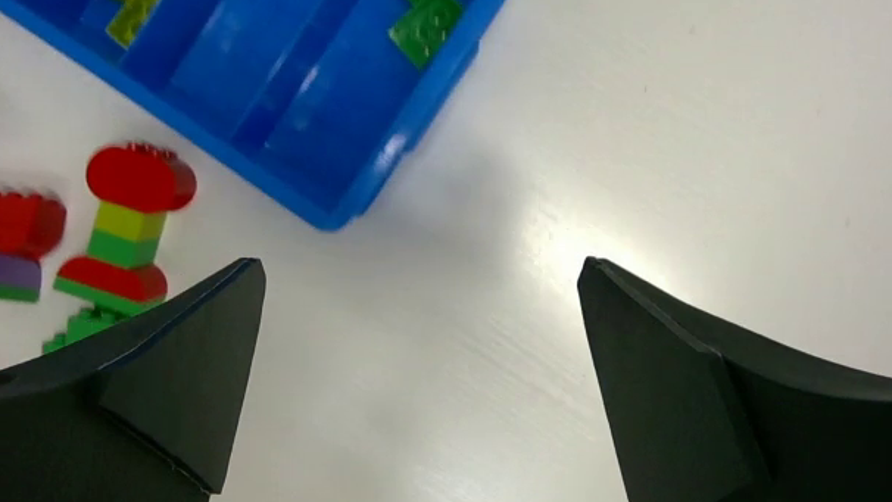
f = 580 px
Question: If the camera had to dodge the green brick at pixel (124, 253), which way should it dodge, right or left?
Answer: right

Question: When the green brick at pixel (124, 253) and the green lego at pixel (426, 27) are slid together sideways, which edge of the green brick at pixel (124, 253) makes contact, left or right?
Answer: right

